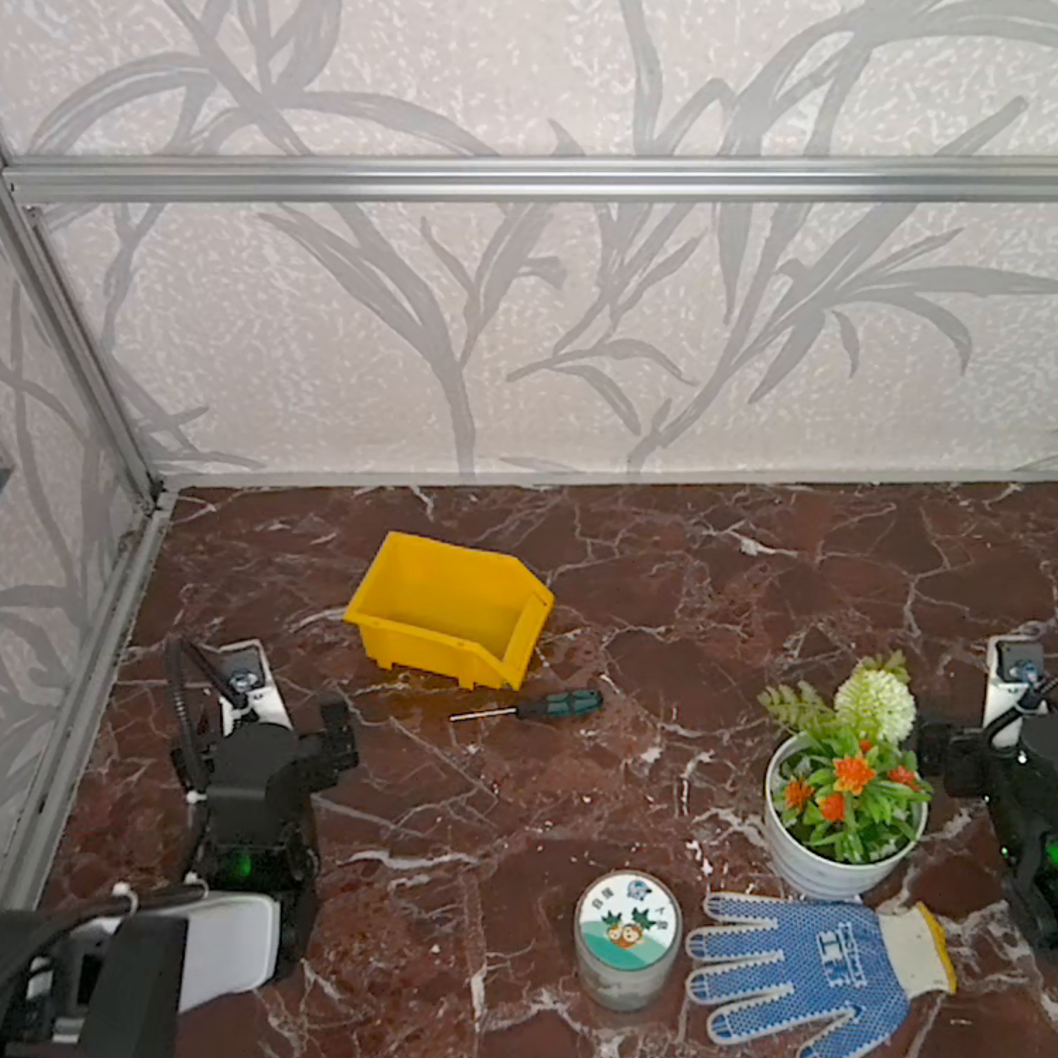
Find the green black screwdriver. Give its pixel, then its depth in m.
(563, 704), 1.019 m
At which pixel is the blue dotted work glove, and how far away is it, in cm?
(796, 965), 87.4 cm
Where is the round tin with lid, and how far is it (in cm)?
(628, 921), 81.1 cm
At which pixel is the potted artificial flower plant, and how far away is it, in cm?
(848, 806), 77.5 cm
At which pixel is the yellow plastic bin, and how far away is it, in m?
(421, 605), 1.092 m
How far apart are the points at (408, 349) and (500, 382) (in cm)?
10.9
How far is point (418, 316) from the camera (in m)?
1.105
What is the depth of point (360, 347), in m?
1.132
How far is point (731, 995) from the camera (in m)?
0.855
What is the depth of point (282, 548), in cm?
118.0
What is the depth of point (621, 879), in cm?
83.2
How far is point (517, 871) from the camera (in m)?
0.934
